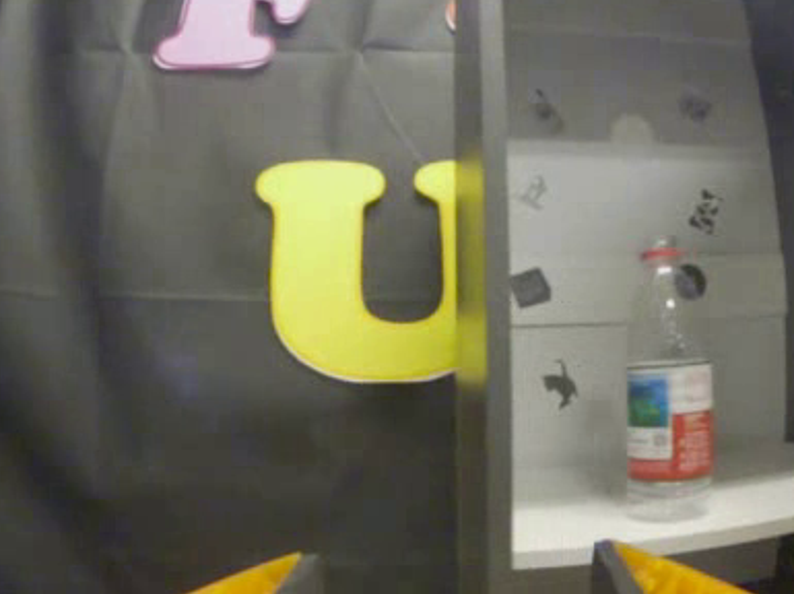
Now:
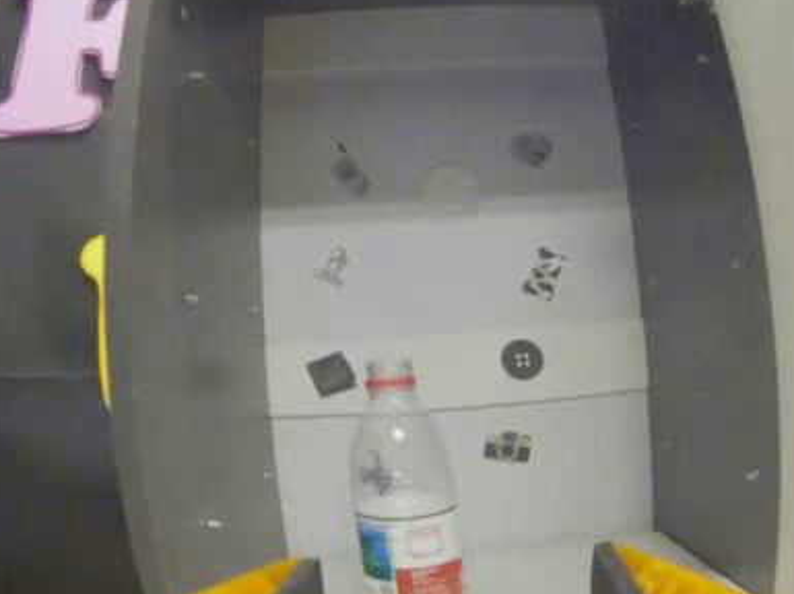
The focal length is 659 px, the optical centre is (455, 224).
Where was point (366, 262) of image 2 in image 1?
[560, 191]
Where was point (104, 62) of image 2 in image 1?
[278, 9]
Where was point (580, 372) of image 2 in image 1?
[733, 296]
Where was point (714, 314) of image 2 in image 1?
out of view
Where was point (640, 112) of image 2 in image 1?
[790, 82]
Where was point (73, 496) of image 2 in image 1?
[224, 418]
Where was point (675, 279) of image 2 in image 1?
out of view
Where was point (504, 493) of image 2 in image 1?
hidden
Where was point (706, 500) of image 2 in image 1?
out of view
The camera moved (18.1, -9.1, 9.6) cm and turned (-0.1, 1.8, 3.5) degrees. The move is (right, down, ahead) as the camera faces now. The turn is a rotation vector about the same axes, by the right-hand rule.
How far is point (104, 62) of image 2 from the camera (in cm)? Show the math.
Match in image 1: (278, 9)
Lens distortion: too large to triangulate
Estimated depth ≈ 82.6 cm
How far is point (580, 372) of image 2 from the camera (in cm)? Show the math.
Match in image 1: (733, 296)
Lens distortion: too large to triangulate
Estimated depth ≈ 61.5 cm
